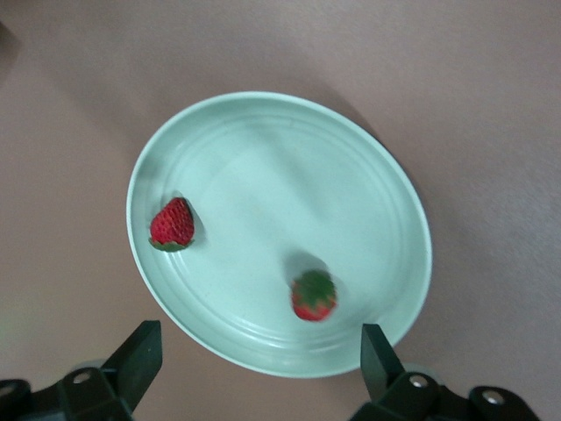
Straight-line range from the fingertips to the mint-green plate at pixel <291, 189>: 10 cm.
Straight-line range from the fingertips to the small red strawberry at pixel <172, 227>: 10 cm.
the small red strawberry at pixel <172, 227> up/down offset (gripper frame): Up 5 cm.
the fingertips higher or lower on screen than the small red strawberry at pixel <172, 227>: Lower.
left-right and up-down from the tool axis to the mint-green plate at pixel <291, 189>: Right 2 cm, up 7 cm.
